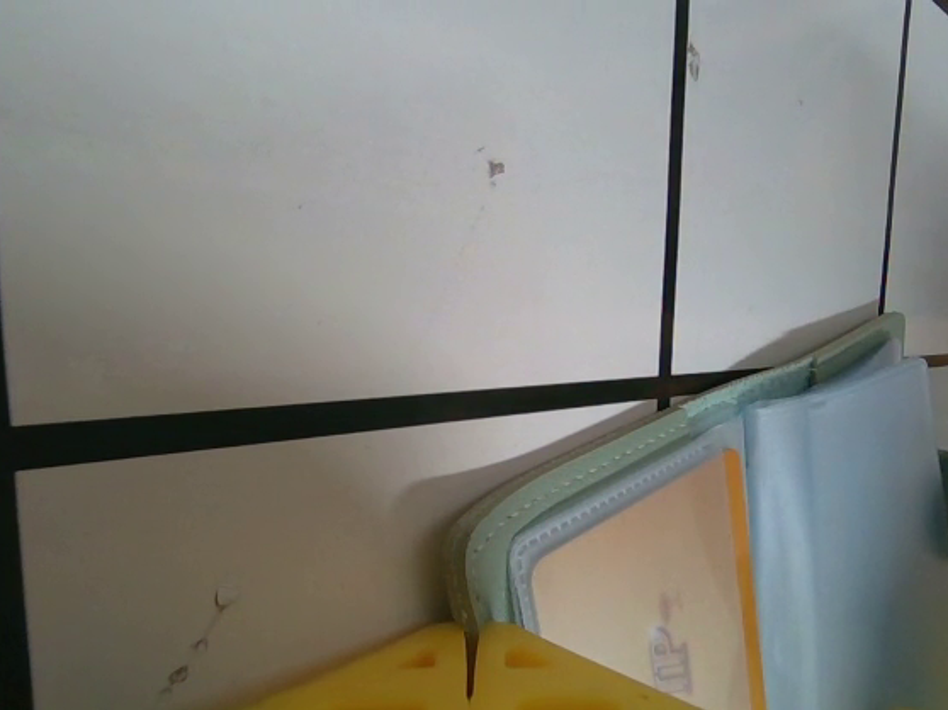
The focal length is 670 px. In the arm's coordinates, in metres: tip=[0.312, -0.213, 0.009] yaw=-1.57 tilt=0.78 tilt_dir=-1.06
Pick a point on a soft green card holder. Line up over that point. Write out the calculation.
Soft green card holder: at (485, 598)
Going straight down, the gripper lands at: (461, 651)
Error right in the picture ≈ -0.001 m
Error up in the picture ≈ 0.010 m
Picture right, in the arm's axes = (cos(yaw), sin(yaw)) = (cos(-1.57), sin(-1.57)) = (0.001, -1.000)
Picture up, in the arm's axes = (-sin(yaw), cos(yaw)) = (1.000, 0.001)
Move = error right * picture right + error up * picture up = -0.001 * (0.001, -1.000) + 0.010 * (1.000, 0.001) = (0.010, 0.001) m
Goal = tip + move = (0.312, -0.213) + (0.010, 0.001) = (0.322, -0.212) m
Length of the move = sqrt(0.010^2 + 0.001^2) = 0.010 m
Lined up to begin with (within 0.02 m)? 0.010 < 0.02, so yes
